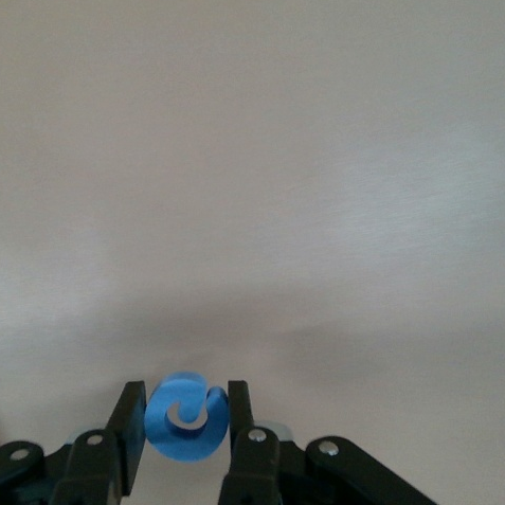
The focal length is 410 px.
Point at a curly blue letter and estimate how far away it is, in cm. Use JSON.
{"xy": [179, 437], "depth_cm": 14.2}
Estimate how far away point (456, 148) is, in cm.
21.9
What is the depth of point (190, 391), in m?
0.143
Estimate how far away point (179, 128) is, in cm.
24.6
